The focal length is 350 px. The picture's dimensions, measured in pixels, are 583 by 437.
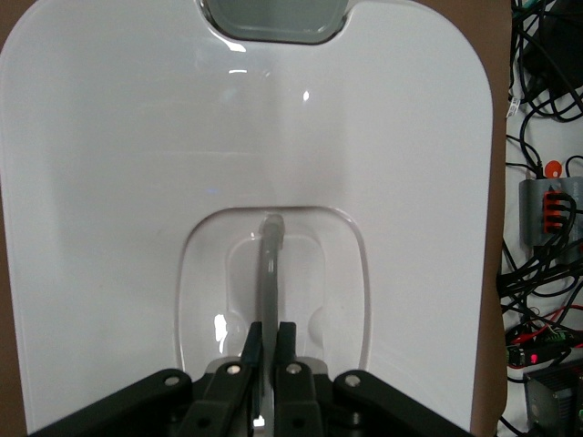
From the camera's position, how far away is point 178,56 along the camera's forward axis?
15.1cm

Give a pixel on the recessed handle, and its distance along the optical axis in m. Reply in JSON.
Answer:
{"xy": [271, 273], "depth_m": 0.151}

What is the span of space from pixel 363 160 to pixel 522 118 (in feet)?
1.478

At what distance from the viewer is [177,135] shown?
0.157 m

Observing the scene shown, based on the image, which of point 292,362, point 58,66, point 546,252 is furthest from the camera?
point 546,252

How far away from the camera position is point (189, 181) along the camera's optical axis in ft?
0.527

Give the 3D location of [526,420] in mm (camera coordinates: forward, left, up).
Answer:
(543, -360, -307)

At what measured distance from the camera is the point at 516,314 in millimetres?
521

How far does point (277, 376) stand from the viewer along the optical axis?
0.380 feet

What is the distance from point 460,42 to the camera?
16.1 cm

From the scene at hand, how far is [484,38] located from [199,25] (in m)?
0.462

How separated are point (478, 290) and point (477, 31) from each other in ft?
1.421

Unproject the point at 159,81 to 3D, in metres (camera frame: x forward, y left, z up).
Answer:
(0.152, 0.058, 0.061)

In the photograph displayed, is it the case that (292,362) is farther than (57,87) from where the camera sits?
No

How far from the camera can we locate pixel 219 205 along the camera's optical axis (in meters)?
0.164

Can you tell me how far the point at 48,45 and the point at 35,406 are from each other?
15.9 cm

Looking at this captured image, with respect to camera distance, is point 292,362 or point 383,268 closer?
point 292,362

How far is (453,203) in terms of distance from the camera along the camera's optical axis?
173 millimetres
